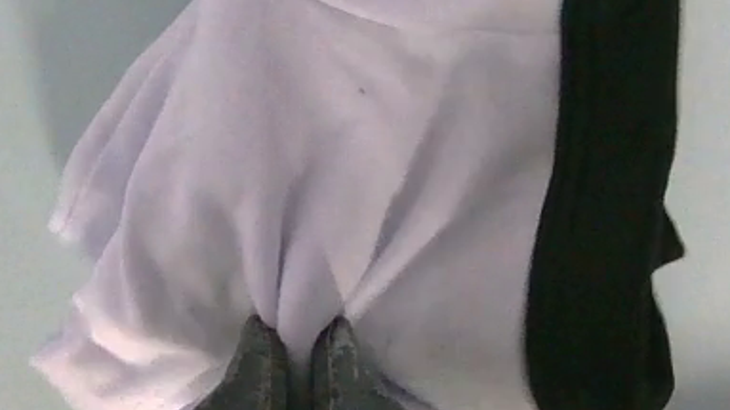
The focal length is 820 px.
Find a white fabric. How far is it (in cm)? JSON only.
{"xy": [309, 168], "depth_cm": 13.3}
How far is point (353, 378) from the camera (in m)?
0.110
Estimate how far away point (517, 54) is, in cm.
13.5
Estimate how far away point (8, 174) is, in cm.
18.3
